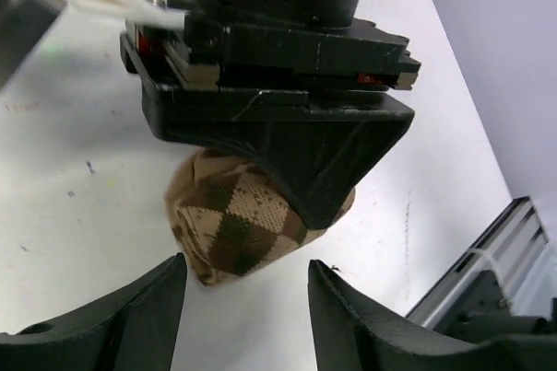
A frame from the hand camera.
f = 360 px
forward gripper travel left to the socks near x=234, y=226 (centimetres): 2.2
